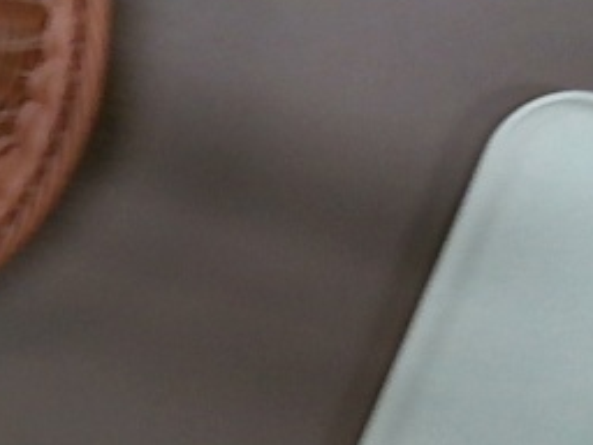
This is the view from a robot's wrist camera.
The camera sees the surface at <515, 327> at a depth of 421 mm.
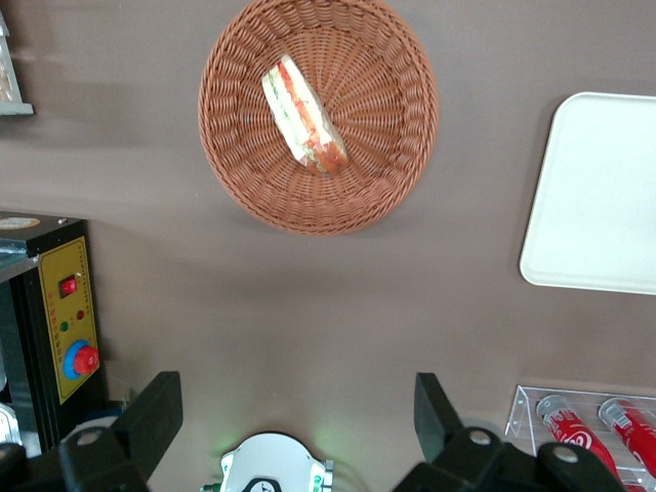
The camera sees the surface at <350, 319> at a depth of 626 mm.
